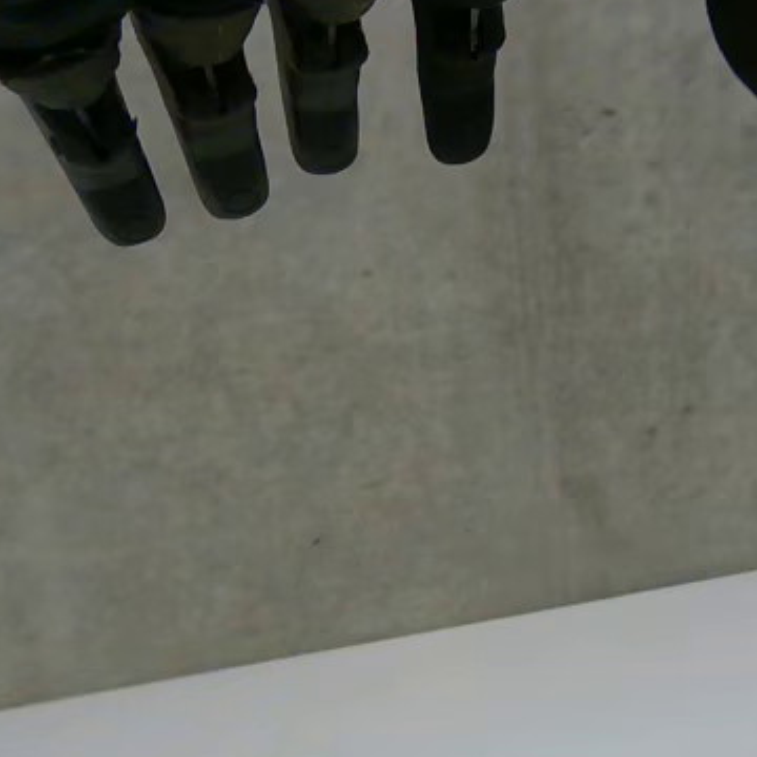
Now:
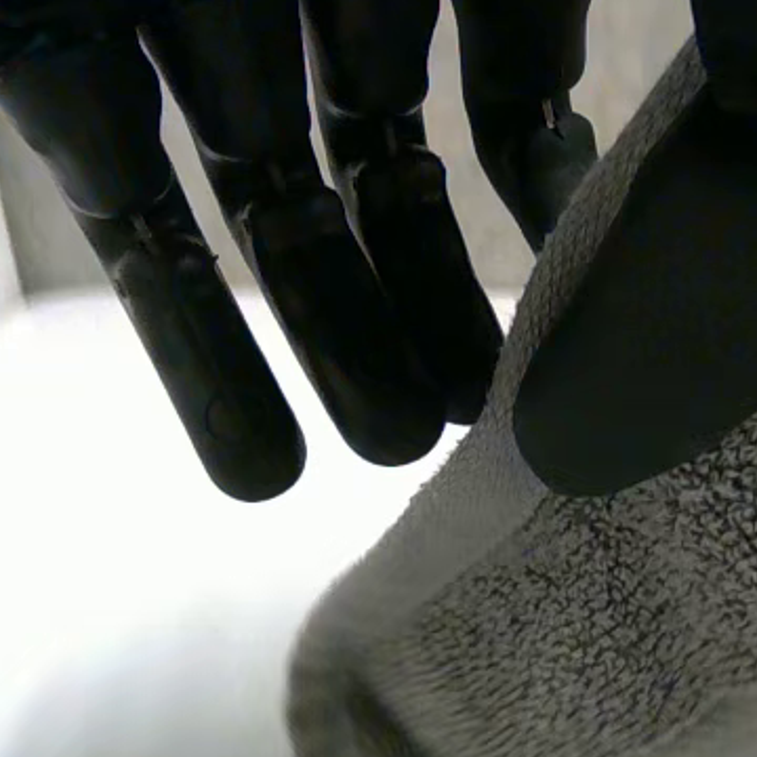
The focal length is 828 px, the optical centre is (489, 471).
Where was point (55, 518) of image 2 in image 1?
out of view
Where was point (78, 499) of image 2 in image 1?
out of view
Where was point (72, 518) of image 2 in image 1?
out of view
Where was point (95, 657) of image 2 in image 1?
out of view
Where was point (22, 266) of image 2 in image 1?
out of view
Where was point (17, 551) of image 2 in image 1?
out of view
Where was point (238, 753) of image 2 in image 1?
out of view
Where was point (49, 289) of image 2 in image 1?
out of view
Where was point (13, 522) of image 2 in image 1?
out of view
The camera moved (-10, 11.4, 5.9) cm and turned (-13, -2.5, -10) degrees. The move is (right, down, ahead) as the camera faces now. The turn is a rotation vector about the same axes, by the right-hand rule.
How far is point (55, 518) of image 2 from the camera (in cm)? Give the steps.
In image 1: out of view, so can't triangulate
Depth ≈ 36.3 cm
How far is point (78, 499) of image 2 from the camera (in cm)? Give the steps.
In image 1: out of view, so can't triangulate
Depth ≈ 37.6 cm
